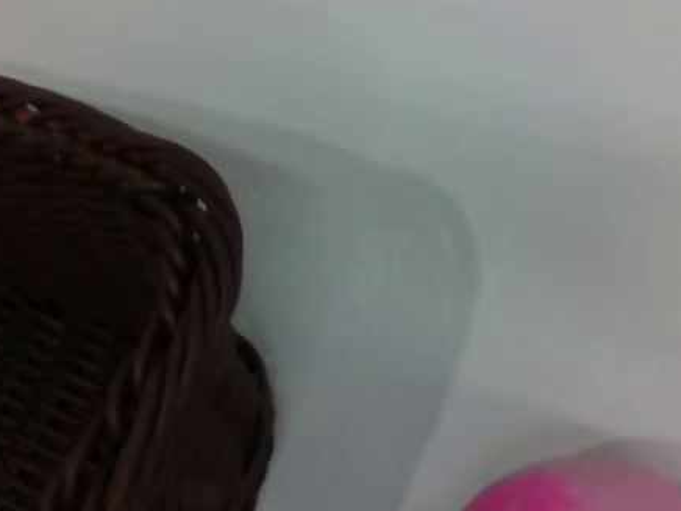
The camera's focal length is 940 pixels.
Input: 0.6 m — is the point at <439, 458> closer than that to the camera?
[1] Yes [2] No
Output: [1]
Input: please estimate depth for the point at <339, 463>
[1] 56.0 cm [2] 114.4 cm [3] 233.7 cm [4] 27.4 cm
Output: [4]
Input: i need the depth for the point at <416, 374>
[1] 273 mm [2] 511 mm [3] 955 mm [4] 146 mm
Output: [1]
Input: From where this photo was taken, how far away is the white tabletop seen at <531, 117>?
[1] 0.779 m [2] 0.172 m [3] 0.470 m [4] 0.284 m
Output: [4]
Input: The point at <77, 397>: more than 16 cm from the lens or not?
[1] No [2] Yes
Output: [2]
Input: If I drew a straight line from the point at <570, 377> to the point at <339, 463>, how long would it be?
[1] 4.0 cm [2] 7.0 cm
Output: [2]
